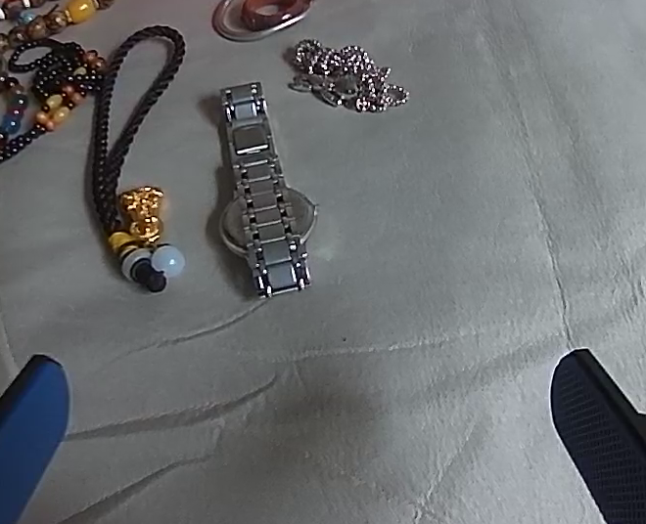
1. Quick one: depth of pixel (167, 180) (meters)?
0.212
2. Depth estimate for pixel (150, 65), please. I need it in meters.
0.251
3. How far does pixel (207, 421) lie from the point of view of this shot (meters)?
0.160
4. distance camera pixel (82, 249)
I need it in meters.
0.195
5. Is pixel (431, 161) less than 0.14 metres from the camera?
Nope.
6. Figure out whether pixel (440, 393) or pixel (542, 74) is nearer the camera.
pixel (440, 393)
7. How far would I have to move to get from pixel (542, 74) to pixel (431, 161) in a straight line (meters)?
0.072
